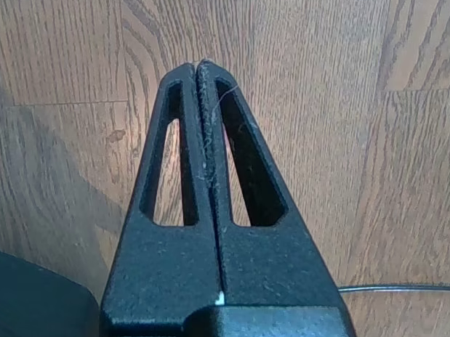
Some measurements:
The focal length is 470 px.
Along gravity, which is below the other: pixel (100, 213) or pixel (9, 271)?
Pixel (100, 213).
